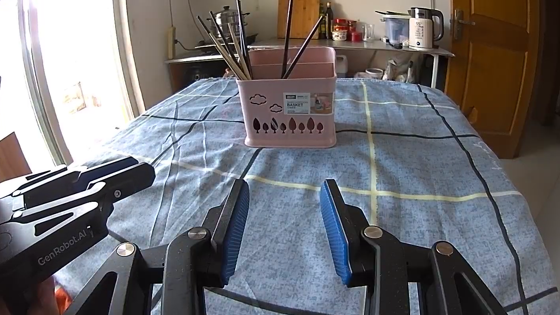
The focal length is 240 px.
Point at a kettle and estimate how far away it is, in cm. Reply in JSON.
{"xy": [421, 18], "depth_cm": 105.5}
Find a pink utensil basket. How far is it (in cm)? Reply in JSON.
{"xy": [292, 112], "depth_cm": 36.1}
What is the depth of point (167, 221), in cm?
24.3
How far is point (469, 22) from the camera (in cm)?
101.1
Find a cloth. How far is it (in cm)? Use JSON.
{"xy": [408, 159], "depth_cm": 31.3}
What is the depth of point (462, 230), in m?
0.188
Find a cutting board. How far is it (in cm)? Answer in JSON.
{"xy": [305, 16], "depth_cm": 159.0}
